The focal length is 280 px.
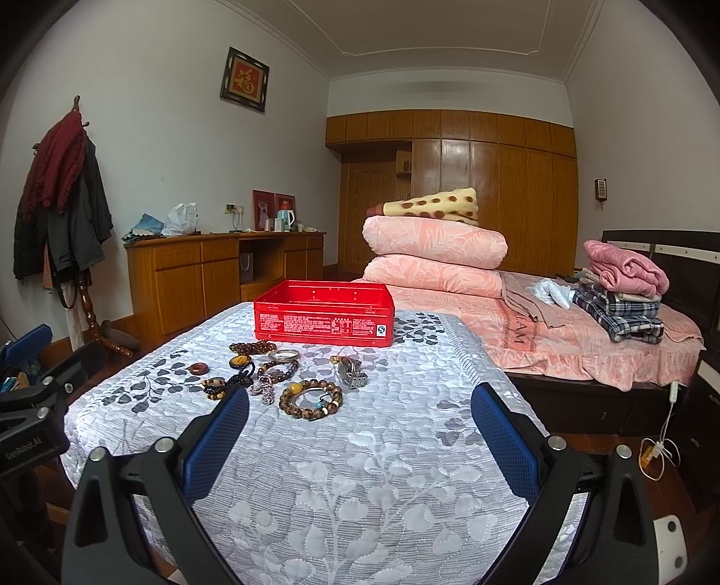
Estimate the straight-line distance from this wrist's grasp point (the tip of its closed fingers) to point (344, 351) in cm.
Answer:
31.9

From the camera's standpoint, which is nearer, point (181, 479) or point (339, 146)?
point (181, 479)

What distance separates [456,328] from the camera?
0.566 meters

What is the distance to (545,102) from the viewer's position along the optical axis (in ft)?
7.818

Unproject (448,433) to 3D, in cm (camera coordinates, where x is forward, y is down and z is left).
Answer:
(25.0, 12.8, -9.0)

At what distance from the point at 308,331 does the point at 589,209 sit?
3593 mm

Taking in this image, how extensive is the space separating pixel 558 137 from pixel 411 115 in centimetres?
210.7

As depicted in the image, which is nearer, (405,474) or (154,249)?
(405,474)

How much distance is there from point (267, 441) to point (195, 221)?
194.7 centimetres

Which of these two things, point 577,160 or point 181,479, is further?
point 577,160

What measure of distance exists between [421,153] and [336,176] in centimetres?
154.1

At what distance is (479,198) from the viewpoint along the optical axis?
3.144m

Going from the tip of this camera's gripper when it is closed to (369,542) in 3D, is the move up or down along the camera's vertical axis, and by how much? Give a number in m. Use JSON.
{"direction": "down", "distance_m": 0.122}

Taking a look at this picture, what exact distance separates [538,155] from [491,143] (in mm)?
671

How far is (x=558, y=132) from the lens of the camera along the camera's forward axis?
2441 mm

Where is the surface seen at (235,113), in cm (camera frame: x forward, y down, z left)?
(203.9, -191.8, 123.8)

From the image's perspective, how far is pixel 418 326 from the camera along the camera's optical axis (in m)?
0.577

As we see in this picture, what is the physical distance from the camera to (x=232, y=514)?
0.468 ft

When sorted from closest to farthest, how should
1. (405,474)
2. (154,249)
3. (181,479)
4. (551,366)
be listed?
(181,479) → (405,474) → (551,366) → (154,249)

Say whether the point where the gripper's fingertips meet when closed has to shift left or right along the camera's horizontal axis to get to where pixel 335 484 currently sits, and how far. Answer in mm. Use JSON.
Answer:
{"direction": "left", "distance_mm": 20}

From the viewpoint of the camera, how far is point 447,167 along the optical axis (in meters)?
3.184

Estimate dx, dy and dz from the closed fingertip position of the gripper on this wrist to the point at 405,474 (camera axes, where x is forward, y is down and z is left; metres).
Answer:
(0.069, 0.102, -0.036)

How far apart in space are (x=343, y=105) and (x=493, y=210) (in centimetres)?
274.7

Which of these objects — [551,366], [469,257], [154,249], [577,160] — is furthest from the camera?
[577,160]

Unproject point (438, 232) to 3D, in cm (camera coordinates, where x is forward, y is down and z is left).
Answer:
(111.2, -31.3, -33.0)

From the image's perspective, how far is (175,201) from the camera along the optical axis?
5.688 ft

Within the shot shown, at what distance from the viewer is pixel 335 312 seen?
1.475 feet
